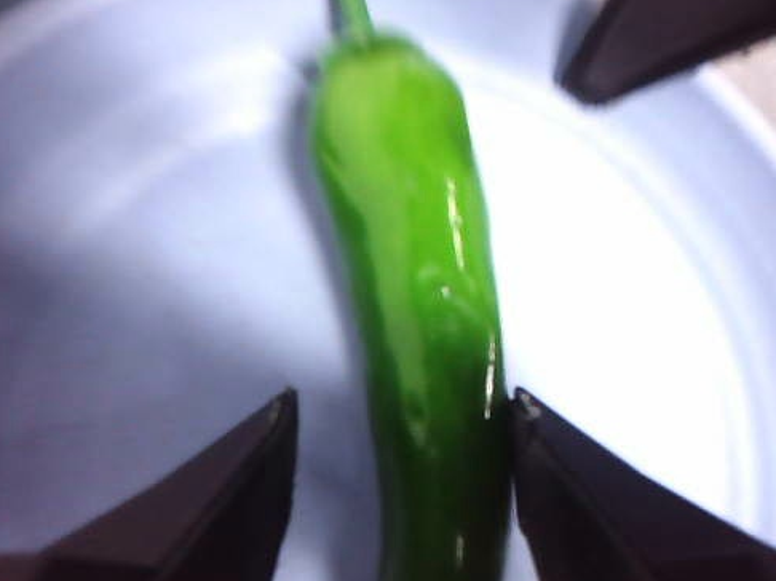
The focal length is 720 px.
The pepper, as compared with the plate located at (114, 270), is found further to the right in the image.
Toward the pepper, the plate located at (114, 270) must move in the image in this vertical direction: up.
